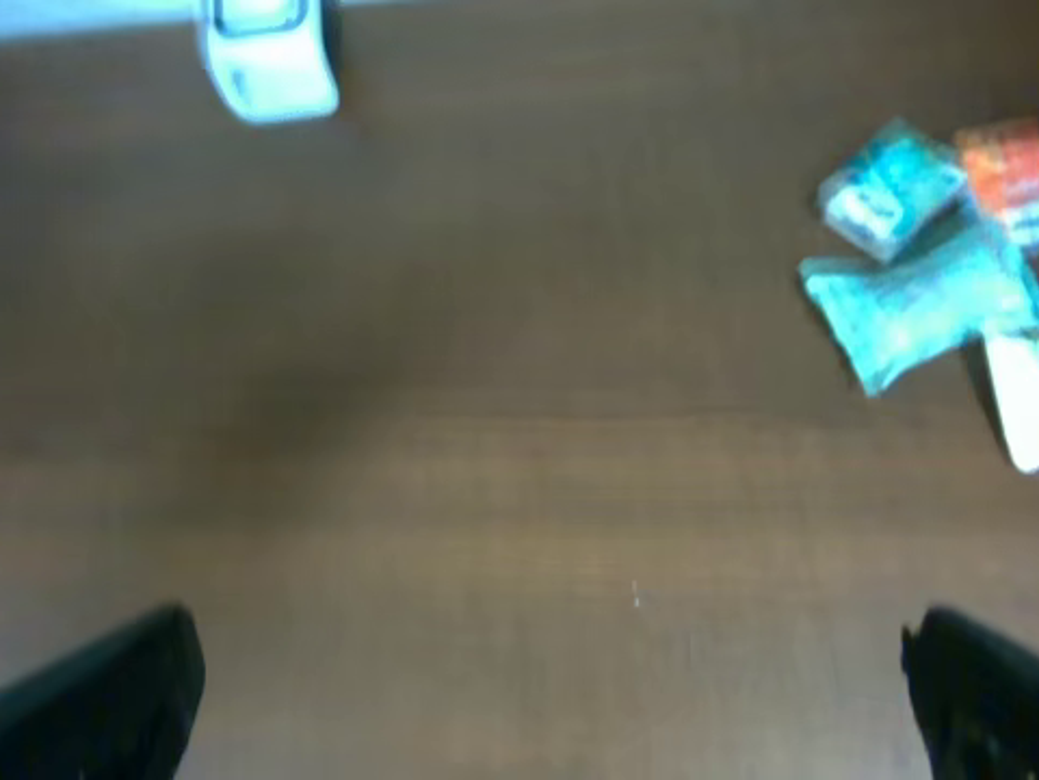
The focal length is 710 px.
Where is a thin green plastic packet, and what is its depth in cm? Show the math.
Pixel: (957, 291)
Edge pixels: (833, 330), (1022, 256)
Apparent size = √((1022 - 833)² + (330 - 256)²) = 203 px
Physical size ≈ 11.5 cm
Depth = focal length × physical size / apparent size = 710 × 11.5 / 203 = 40.2 cm
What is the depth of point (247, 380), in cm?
46.8
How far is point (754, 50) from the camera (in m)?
0.549
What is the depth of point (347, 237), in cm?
51.1
